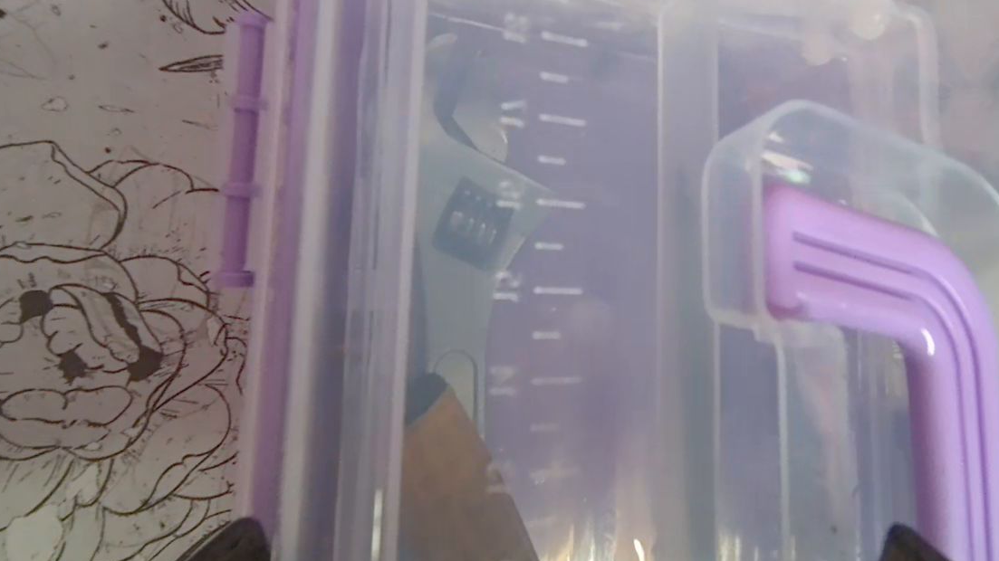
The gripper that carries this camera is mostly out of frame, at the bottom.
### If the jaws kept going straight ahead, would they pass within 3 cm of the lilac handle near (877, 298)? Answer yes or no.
No

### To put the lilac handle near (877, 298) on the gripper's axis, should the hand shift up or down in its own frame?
Up

